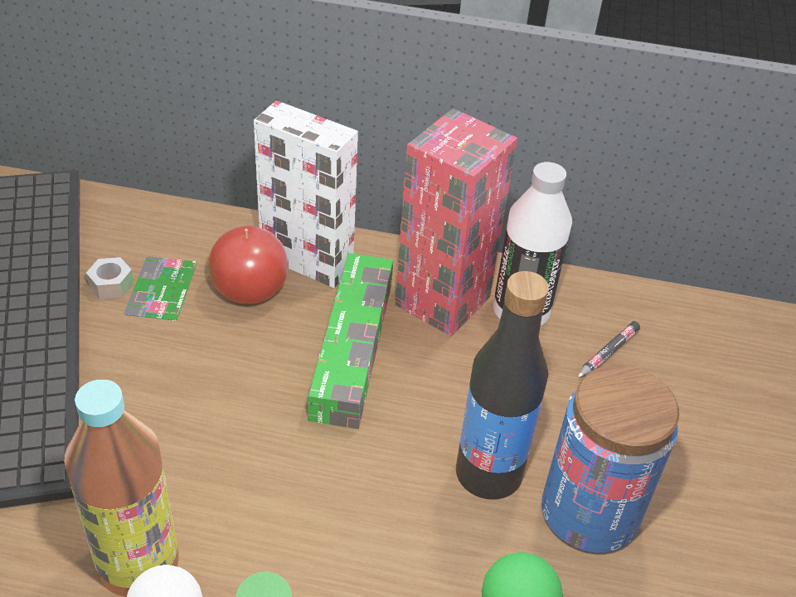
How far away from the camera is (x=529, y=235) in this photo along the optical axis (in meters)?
0.937

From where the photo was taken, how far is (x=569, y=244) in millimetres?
1447

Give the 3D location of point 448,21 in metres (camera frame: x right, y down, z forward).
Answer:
(0.062, -0.340, 1.239)

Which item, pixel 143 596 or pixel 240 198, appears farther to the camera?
pixel 240 198

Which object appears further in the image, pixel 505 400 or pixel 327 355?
pixel 327 355

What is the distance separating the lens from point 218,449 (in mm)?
897

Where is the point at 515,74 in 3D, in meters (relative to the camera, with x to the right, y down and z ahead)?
(0.148, -0.282, 1.272)

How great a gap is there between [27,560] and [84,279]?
0.323 metres

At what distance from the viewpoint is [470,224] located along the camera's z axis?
91.0 centimetres

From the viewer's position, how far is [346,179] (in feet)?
3.168

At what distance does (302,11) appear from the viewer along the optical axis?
49.97 inches

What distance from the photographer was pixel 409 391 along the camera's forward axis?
3.136 feet

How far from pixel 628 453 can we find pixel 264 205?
459mm

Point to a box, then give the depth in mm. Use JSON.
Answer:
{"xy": [452, 219], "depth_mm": 911}

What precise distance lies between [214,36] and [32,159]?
0.405 m

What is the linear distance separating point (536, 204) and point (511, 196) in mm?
485

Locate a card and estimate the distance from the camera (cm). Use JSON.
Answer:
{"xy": [161, 288], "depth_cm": 103.2}

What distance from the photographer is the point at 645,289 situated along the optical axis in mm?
1073

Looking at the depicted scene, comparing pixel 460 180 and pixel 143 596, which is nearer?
pixel 143 596
